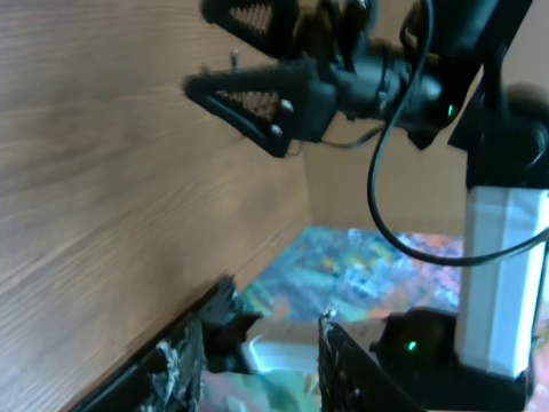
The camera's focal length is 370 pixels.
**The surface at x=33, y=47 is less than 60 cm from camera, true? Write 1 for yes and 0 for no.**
1

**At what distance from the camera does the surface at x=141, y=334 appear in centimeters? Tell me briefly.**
The z-distance from the camera to the surface at x=141, y=334 is 56.7 cm.

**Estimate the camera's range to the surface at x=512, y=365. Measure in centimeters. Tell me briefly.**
The surface at x=512, y=365 has a depth from the camera of 32.7 cm.

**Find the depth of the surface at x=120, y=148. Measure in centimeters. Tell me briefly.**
From the viewpoint of this photo, the surface at x=120, y=148 is 52.6 cm away.

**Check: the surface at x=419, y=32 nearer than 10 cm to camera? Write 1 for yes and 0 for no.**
0

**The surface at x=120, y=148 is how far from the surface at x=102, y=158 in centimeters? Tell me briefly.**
The distance from the surface at x=102, y=158 to the surface at x=120, y=148 is 3.4 cm.

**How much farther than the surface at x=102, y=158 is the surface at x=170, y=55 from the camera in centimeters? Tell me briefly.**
The surface at x=170, y=55 sits deeper in the scene than the surface at x=102, y=158, by 10.0 cm.

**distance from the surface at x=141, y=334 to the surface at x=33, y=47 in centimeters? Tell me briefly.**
A string stretched from the surface at x=141, y=334 to the surface at x=33, y=47 would measure 41.6 cm.

